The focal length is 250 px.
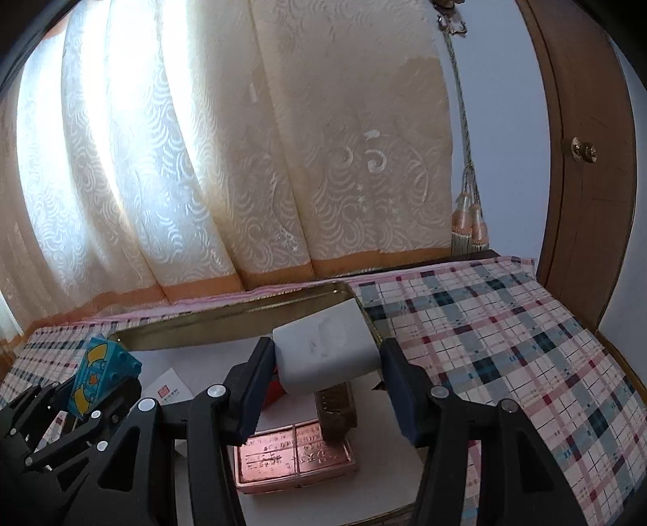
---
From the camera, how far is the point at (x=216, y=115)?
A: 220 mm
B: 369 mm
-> A
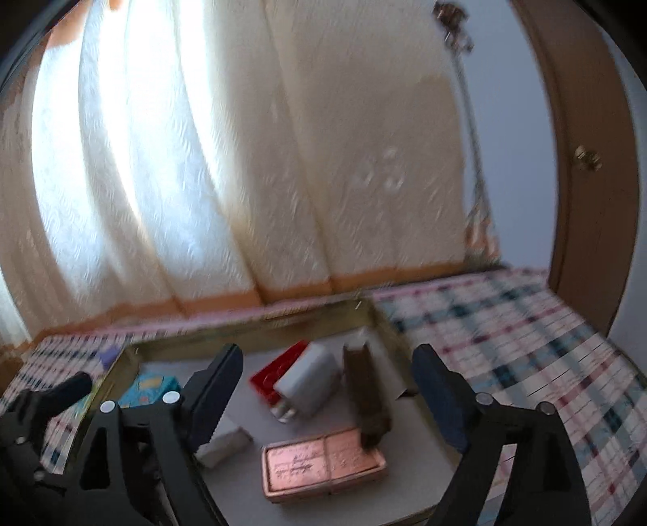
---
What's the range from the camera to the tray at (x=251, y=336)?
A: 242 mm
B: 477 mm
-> A
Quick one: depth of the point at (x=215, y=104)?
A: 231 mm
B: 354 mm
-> A
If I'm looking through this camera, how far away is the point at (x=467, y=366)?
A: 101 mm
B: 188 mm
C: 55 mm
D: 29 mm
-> B
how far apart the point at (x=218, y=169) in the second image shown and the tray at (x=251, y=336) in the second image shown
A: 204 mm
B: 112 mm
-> A
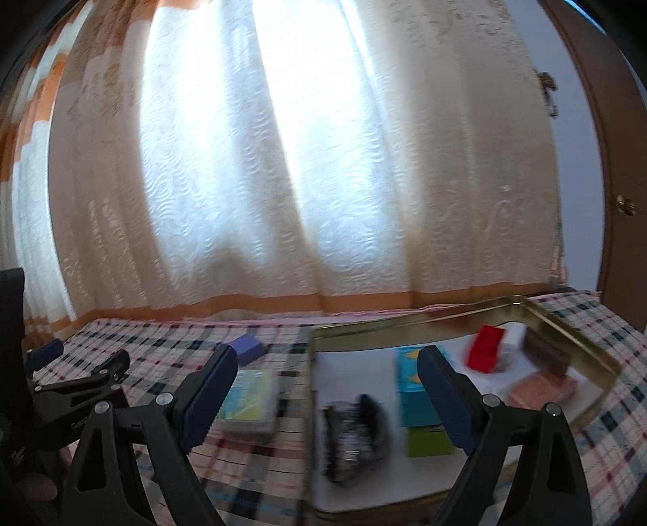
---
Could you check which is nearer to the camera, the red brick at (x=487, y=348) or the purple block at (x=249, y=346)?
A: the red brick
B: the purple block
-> A
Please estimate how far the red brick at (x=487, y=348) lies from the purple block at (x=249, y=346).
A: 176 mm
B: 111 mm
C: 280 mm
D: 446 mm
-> C
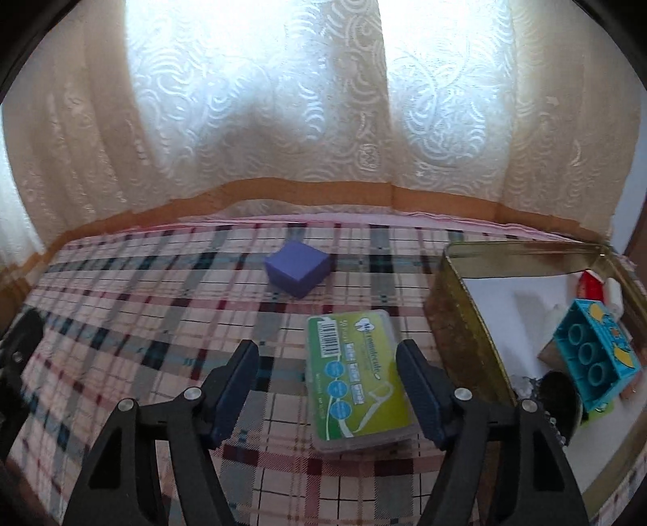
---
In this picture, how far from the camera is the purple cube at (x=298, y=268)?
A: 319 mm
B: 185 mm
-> B
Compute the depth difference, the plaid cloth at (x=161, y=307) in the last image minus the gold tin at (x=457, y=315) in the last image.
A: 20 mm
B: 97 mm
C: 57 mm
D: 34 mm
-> C
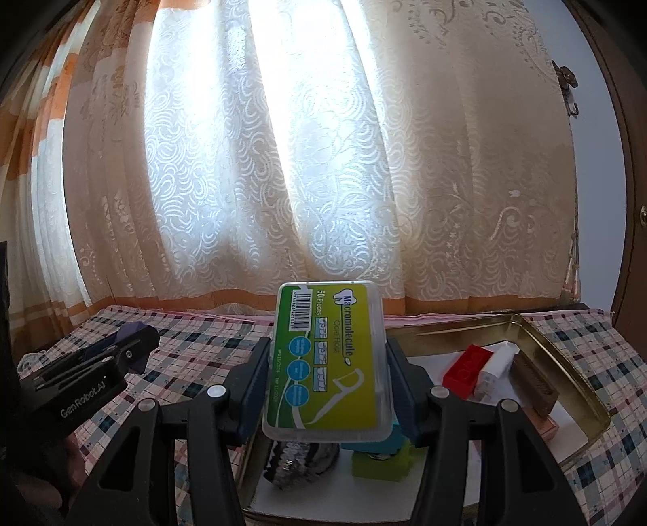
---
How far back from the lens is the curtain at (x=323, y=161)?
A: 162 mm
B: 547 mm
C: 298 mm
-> C
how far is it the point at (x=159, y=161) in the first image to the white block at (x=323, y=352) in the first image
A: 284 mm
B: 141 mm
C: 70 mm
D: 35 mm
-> A
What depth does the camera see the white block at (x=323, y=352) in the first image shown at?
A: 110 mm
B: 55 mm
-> A
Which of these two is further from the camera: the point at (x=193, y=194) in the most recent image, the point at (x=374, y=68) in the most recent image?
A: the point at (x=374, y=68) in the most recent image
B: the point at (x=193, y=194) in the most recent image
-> B
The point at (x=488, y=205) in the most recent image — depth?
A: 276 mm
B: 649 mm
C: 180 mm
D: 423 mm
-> A
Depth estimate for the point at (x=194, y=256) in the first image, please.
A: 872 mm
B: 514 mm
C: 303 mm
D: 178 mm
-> C
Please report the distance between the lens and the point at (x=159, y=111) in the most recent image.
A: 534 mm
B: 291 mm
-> B
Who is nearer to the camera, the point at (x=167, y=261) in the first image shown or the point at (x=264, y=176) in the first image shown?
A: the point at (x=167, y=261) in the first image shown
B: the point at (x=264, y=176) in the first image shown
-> B
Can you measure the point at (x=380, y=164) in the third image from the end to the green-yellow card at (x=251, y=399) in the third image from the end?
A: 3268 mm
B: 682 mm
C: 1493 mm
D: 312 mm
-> D
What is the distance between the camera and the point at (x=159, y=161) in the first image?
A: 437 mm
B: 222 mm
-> B
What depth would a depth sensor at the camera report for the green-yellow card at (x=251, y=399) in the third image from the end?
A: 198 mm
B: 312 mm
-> A
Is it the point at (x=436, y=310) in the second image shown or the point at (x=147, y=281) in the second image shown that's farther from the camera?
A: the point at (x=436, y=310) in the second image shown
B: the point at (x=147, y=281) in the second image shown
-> B
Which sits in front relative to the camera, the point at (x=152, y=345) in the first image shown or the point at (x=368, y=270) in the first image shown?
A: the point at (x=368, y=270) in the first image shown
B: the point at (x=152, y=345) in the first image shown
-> B
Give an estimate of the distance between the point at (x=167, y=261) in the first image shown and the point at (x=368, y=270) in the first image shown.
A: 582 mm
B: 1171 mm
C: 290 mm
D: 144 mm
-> C
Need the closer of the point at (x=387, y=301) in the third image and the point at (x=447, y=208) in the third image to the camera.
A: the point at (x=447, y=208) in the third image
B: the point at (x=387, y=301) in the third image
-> A
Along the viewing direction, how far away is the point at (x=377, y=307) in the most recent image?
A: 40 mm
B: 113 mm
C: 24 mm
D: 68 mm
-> B
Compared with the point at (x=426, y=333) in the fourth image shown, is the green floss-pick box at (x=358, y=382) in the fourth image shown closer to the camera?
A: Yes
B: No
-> A
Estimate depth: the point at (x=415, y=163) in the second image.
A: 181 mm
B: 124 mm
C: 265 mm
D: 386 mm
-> C
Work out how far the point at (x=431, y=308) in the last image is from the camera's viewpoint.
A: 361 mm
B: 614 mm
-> A
